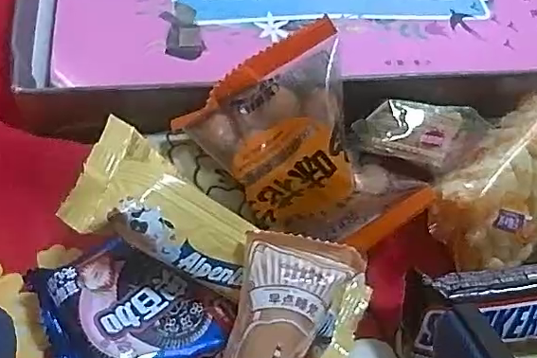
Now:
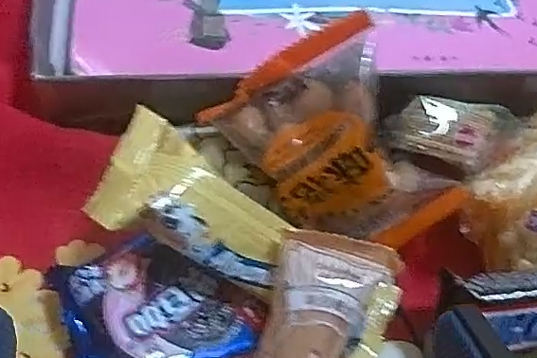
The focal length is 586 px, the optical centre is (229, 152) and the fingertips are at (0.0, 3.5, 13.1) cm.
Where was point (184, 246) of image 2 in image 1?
[153, 249]
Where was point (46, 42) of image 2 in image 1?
[28, 55]
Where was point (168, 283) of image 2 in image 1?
[140, 284]
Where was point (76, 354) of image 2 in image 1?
[54, 353]
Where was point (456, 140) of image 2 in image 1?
[422, 142]
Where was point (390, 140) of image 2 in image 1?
[358, 143]
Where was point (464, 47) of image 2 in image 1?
[437, 51]
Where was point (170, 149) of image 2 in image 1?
[139, 155]
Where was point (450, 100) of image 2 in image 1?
[419, 103]
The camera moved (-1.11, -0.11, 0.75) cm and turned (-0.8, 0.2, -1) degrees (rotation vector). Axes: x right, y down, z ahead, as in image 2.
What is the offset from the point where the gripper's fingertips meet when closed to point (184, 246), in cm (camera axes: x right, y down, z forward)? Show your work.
Same point in image 1: (153, 249)
Lens distortion: small
Corrected for the turn = (153, 249) rotated by (0.8, -0.2, 1) degrees = (149, 239)
Shift in x = 149 - 184 = -35 px
Pixels from centre = 149 - 229 = -80 px
Depth = (focal length * move right - pixels from centre * move ahead) / shift = (586 * (-1.11) - (-80) * 0.75) / (-35) = (-650.46 - (-60)) / (-35) = -590.46 / (-35) = 16.9 cm
Right of the camera = (x - centre x) * depth / focal length = (184 - 229) * 16.9 / 586 = -1.3 cm
Down from the camera = (y - centre y) * depth / focal length = (246 - 152) * 16.9 / 586 = 2.7 cm
Offset = (right, down, depth) - fingertips = (-1.3, 2.7, 16.9) - (0.0, 3.5, 13.1) = (-1.3, -0.8, 3.8) cm
If I closed now, would that point be between the fingertips? no
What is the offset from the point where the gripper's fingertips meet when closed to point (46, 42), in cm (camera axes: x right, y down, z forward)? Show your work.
Same point in image 1: (28, 55)
Lens distortion: too large to triangulate
Depth by eye ~ 22.2 cm
Right of the camera ~ -7.3 cm
Down from the camera ~ -4.4 cm
Offset = (right, down, depth) - fingertips = (-7.3, -4.4, 22.2) - (0.0, 3.5, 13.1) = (-7.3, -7.9, 9.1) cm
If I closed now, would that point be between the fingertips? no
